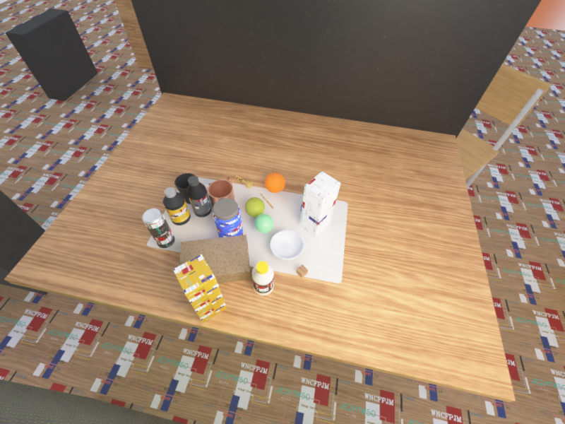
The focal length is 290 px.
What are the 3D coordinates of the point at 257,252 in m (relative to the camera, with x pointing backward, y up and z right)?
(-0.874, -0.121, -0.075)

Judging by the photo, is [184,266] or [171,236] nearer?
[184,266]

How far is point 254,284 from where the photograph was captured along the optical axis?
2.495 feet

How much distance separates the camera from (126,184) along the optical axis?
102.6 centimetres

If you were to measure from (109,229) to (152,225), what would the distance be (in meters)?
0.24

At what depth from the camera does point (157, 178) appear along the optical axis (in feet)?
3.44

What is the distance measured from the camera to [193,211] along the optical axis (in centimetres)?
94.4

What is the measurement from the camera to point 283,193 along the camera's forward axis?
101.6 cm

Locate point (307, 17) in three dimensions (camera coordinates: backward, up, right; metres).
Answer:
(-1.011, 0.672, 0.087)

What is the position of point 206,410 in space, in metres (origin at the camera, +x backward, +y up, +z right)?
(-1.271, -0.863, -0.330)

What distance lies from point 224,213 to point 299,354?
958 mm

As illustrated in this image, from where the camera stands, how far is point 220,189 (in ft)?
3.20

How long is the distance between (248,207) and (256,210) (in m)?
0.03

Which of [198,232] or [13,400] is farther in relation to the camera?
[198,232]

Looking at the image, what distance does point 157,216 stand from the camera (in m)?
0.78

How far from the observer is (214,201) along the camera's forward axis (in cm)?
91.6

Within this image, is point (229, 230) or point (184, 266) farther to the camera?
point (229, 230)

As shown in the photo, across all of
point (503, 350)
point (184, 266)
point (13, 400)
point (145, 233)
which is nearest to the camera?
point (13, 400)

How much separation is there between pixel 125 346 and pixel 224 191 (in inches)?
39.82

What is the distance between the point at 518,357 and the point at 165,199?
176.6cm

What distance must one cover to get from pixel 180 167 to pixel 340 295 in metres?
0.72

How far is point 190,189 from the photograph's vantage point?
85.9 cm

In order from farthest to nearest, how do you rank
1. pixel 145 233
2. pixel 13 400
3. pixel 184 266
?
pixel 145 233, pixel 184 266, pixel 13 400
